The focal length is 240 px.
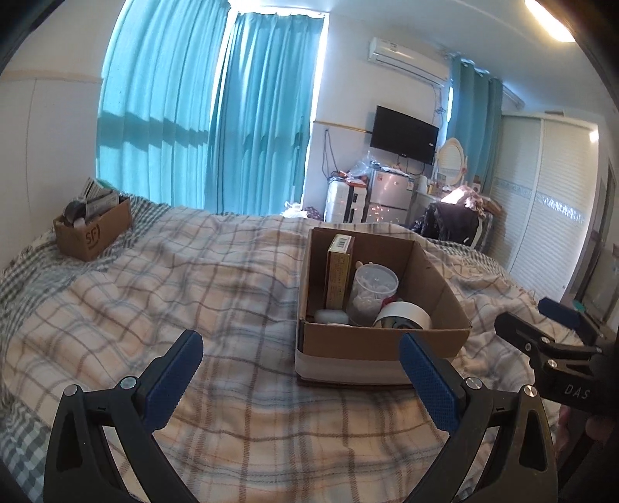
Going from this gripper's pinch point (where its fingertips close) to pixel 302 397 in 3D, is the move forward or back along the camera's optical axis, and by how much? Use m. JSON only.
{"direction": "forward", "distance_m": 0.109}

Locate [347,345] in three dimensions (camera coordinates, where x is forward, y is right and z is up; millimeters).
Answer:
(211, 44, -75)

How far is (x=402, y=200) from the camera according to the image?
1.953 meters

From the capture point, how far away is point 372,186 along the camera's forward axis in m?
1.893

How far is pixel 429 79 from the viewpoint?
166.4 centimetres

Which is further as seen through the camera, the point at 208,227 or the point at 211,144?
the point at 211,144

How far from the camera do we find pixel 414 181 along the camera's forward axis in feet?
7.096

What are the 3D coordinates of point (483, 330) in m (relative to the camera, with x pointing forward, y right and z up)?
(0.324, 0.330, -0.118)

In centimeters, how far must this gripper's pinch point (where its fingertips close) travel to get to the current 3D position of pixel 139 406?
9.4

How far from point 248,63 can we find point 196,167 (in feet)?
4.001

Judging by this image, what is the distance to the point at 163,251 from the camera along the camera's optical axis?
44.2 centimetres

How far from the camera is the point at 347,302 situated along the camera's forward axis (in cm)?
37.0

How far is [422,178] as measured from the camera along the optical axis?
6.824 ft

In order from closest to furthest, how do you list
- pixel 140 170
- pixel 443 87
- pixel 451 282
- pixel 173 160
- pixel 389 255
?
pixel 389 255, pixel 451 282, pixel 140 170, pixel 173 160, pixel 443 87

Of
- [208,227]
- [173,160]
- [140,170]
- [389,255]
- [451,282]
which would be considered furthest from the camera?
[173,160]

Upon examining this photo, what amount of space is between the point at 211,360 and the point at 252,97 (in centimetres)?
238.5

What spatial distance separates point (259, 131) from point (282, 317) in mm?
2192

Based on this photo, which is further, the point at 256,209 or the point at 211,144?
the point at 256,209

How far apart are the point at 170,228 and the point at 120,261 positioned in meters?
0.174

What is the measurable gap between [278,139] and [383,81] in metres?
1.234

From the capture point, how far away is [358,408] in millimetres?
225

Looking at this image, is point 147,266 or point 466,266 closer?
point 147,266

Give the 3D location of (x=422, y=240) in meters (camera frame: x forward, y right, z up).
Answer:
(0.598, 0.338, 0.069)

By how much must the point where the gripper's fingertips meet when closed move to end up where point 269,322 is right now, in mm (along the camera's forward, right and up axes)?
(209, -45, -48)

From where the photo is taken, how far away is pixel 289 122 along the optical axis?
202.5 cm

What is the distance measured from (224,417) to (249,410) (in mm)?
29

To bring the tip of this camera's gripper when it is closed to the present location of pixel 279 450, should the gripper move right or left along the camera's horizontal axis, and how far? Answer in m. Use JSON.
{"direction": "left", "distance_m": 0.020}
